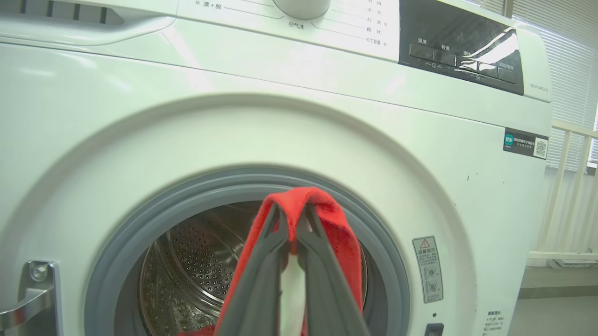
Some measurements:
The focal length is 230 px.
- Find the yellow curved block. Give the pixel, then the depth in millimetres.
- no yellow curved block in view
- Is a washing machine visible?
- yes
